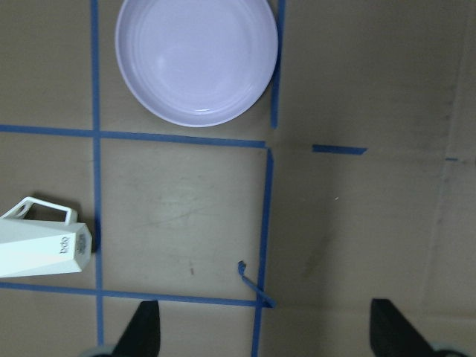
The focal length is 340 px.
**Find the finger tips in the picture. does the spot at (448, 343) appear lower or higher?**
lower

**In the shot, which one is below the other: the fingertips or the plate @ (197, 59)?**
the fingertips

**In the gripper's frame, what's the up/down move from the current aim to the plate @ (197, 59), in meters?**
up by 0.183

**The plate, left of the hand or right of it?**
left

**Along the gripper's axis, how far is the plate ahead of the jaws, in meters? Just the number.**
0.308

